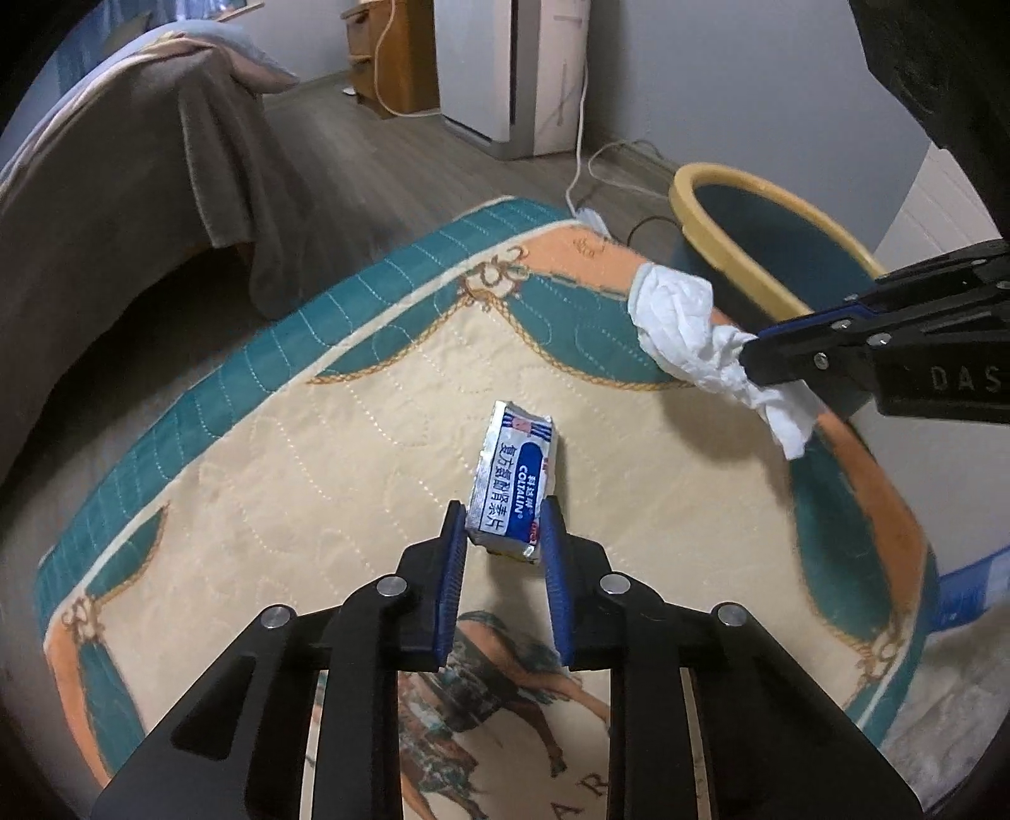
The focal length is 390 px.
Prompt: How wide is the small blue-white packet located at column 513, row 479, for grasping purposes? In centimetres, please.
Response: 2.7cm

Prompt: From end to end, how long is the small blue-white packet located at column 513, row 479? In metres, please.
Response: 0.052m

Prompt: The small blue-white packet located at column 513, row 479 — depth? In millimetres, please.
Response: 130mm

